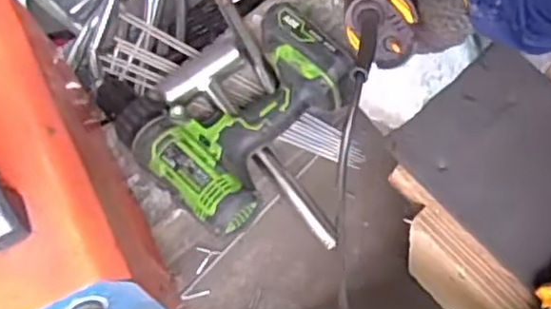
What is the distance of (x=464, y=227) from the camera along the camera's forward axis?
1.640ft

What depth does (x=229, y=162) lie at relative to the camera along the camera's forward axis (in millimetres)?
679

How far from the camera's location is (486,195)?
0.502m

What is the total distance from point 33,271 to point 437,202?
30.7 centimetres

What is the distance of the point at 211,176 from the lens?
2.173 feet

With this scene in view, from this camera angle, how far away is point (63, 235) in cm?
50.5

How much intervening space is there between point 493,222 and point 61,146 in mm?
348

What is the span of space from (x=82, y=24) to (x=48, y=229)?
0.579m

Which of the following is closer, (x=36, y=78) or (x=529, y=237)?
(x=529, y=237)

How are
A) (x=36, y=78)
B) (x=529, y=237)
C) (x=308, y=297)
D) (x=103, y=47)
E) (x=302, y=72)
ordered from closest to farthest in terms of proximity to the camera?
(x=529, y=237) < (x=36, y=78) < (x=302, y=72) < (x=308, y=297) < (x=103, y=47)

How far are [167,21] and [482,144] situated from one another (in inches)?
26.79

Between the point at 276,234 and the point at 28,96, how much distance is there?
340 millimetres

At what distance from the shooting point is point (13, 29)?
0.598 m

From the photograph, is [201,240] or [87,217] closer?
[87,217]

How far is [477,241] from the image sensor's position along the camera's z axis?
1.624 feet

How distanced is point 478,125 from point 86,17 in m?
0.693

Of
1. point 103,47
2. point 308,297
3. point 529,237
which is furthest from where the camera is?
point 103,47

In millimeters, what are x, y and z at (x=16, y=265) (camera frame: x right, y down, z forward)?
(-190, 82, 502)

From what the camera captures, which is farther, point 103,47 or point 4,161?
point 103,47

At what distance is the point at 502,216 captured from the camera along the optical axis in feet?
1.626

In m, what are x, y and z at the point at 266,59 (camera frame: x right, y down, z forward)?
(-0.009, -0.106, 0.746)

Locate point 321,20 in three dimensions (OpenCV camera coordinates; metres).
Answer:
(0.055, -0.160, 0.791)

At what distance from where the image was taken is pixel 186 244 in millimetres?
794
